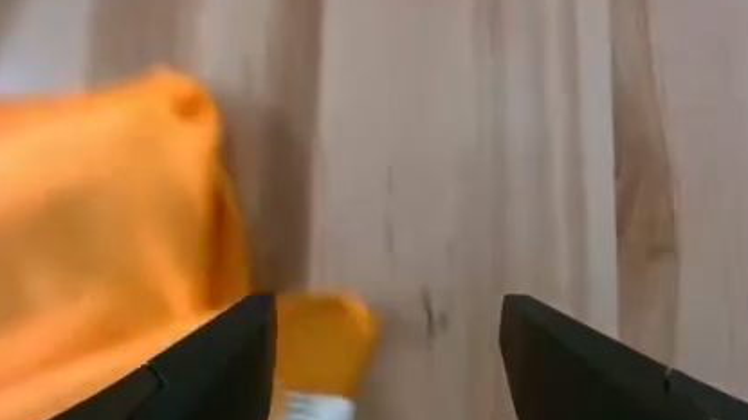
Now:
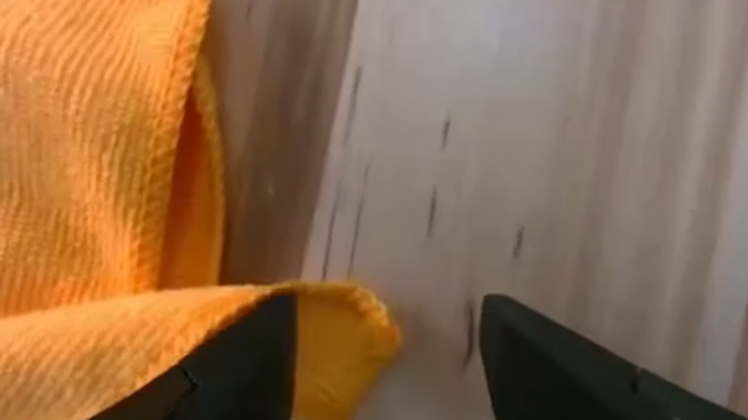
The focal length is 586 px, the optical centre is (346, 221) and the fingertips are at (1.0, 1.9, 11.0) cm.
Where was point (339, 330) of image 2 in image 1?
[334, 320]
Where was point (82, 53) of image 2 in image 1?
[142, 171]
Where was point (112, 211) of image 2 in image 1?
[173, 267]
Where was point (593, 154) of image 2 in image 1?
[490, 176]
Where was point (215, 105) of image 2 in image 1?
[232, 191]
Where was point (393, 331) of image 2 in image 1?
[372, 319]
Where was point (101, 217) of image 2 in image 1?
[166, 272]
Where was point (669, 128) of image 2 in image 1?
[537, 150]
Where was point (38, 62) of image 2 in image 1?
[116, 180]
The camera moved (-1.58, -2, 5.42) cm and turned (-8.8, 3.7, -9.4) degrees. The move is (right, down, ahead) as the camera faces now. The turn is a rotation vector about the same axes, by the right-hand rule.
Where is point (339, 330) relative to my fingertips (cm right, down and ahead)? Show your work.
Match in image 1: (334, 320)
Lens distortion: small
With the camera's turn undone = (334, 320) rotated by (8.8, -3.7, 9.4) degrees = (288, 223)
Shift in y = 223 - 330 = -107 px
Pixels from centre = 223 - 221 = 2 px
Depth = (focal length × move down - pixels from centre × move ahead) / shift = (586 × (-2) - 2 × 5.42) / (-107) = (-1172 - 10.84) / (-107) = -1182.84 / (-107) = 11.1 cm
Right of the camera = (x - centre x) × depth / focal length = (339 - 346) × 11.1 / 586 = -0.1 cm
Down from the camera = (y - centre y) × depth / focal length = (330 - 221) × 11.1 / 586 = 2.1 cm
From the fingertips = (right, down, depth) - fingertips = (-0.1, 2.1, 11.1) - (1.0, 1.9, 11.0) = (-1.1, 0.2, 0.1) cm
Is that point where the fingertips would close? yes
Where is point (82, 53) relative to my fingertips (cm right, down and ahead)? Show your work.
Match in image 1: (142, 171)
Lens distortion: small
With the camera's turn undone = (142, 171) rotated by (8.8, -3.7, 9.4) degrees = (111, 38)
Shift in x = 111 - 82 = 29 px
Pixels from centre = 111 - 346 = -235 px
Depth = (focal length × move right - pixels from centre × move ahead) / shift = (586 × (-1.58) - (-235) × 5.42) / 29 = (-925.88 - (-1273.7)) / 29 = 347.82 / 29 = 12.0 cm
Right of the camera = (x - centre x) × depth / focal length = (82 - 346) × 12.0 / 586 = -5.4 cm
Down from the camera = (y - centre y) × depth / focal length = (53 - 221) × 12.0 / 586 = -3.4 cm
From the fingertips = (right, down, depth) - fingertips = (-5.4, -3.4, 12.0) - (1.0, 1.9, 11.0) = (-6.4, -5.3, 1.0) cm
Is that point where the fingertips would close? no
